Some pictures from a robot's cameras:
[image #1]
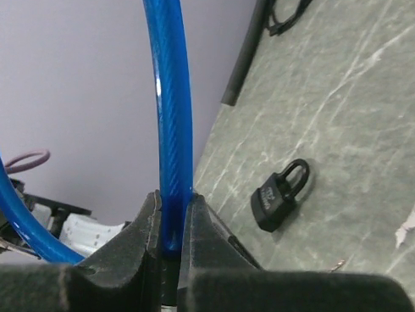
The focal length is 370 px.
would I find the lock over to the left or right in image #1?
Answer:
right
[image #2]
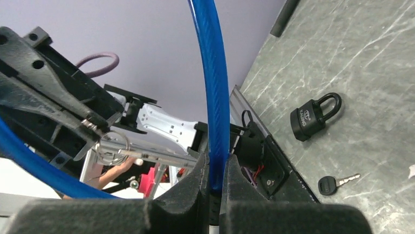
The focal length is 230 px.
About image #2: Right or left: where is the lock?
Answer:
right
